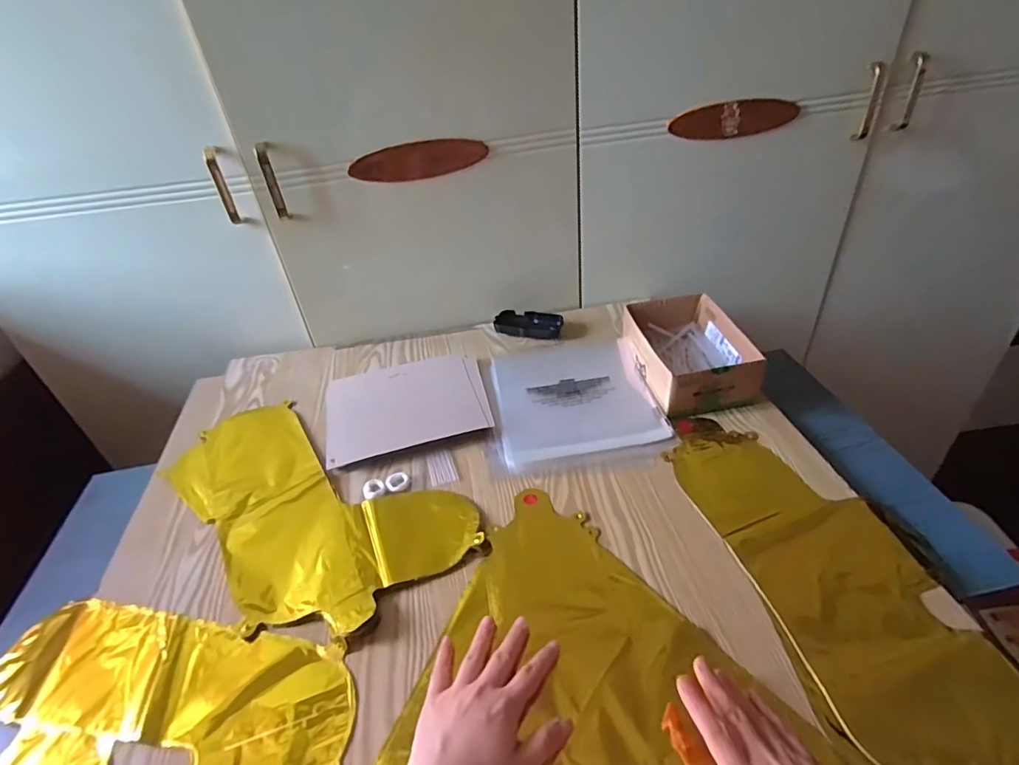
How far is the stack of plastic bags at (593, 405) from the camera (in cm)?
70.9
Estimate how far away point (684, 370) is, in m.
0.68
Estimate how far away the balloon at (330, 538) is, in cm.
61.4
